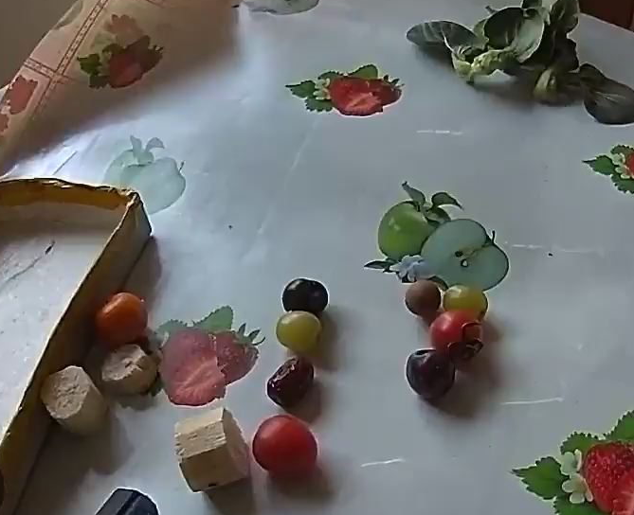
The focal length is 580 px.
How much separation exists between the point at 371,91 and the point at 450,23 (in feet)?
0.435

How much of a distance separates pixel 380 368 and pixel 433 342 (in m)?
0.034

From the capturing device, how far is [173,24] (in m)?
0.584

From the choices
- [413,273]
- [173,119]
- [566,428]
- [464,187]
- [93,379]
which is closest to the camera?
[566,428]

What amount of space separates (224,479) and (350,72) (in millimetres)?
365

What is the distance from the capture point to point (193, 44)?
1.851 ft

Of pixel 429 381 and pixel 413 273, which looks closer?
pixel 429 381

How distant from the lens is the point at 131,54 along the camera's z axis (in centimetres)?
57.2

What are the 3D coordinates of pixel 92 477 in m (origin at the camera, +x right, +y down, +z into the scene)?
(-0.129, 0.118, 0.293)

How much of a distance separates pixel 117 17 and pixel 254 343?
0.422 meters

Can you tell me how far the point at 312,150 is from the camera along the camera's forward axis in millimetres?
450

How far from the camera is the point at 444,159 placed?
0.430 m

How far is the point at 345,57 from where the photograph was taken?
1.693 feet

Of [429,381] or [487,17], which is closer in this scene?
[429,381]

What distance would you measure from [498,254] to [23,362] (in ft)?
1.074

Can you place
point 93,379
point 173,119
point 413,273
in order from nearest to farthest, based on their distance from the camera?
point 93,379
point 413,273
point 173,119

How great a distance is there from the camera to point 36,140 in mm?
543

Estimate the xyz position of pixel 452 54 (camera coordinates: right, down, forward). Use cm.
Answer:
(11.5, -18.3, 48.8)

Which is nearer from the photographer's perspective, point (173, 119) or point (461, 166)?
point (461, 166)

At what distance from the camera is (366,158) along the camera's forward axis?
17.22 inches

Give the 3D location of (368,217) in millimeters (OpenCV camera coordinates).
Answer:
(35, -28, 406)

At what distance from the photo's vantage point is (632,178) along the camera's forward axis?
1.313ft

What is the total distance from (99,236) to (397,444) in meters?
0.283
